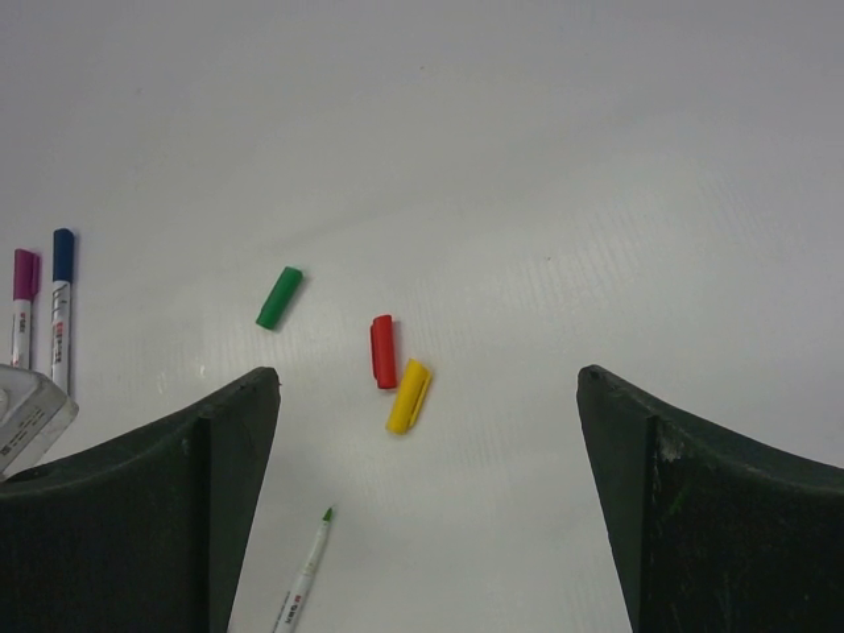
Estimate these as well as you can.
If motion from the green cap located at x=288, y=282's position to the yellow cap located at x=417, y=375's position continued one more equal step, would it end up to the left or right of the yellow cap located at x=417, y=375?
Right.

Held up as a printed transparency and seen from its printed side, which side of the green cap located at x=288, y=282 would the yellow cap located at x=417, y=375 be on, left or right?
Right.

